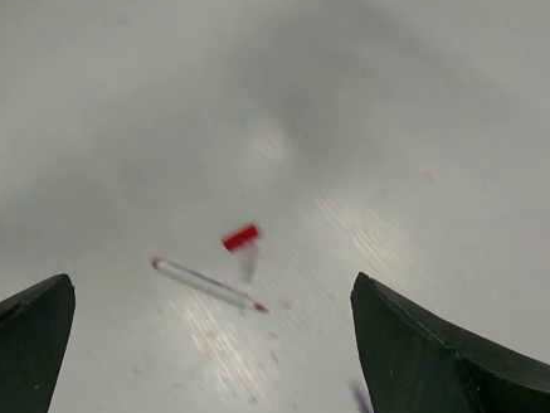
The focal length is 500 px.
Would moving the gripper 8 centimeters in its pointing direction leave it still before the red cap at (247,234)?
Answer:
yes
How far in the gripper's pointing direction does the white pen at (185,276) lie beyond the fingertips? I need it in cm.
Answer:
The white pen at (185,276): 16.7 centimeters.
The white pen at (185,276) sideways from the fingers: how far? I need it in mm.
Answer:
For the white pen at (185,276): 33 millimeters to the left.
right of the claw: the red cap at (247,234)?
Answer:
yes
